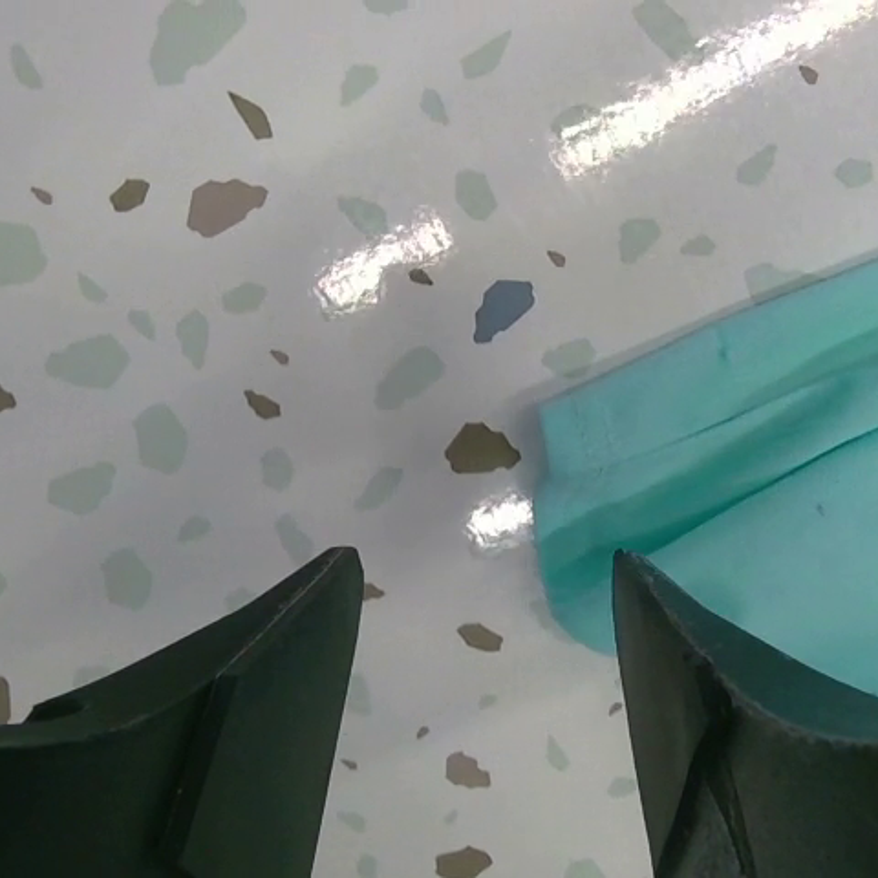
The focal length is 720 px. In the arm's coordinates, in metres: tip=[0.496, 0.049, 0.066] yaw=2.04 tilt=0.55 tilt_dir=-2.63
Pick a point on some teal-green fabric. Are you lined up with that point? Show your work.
Teal-green fabric: pixel (855, 461)
Spot straight below the gripper: (495, 480)
Offset right in the picture: about 0.095 m
Offset up in the picture: about 0.010 m
Picture right, in the arm's axes = (cos(yaw), sin(yaw)) = (cos(2.04), sin(2.04)) = (-0.452, 0.892)
Picture up, in the arm's axes = (-sin(yaw), cos(yaw)) = (-0.892, -0.452)
Move = offset right * picture right + offset up * picture up = 0.095 * (-0.452, 0.892) + 0.010 * (-0.892, -0.452) = (-0.052, 0.080) m
Target = tip + move = (0.496, 0.049) + (-0.052, 0.080) = (0.444, 0.129) m
Distance to move = sqrt((-0.052)^2 + 0.080^2) = 0.095 m
Lined up (within 0.02 m)? 0.095 >= 0.02, so no
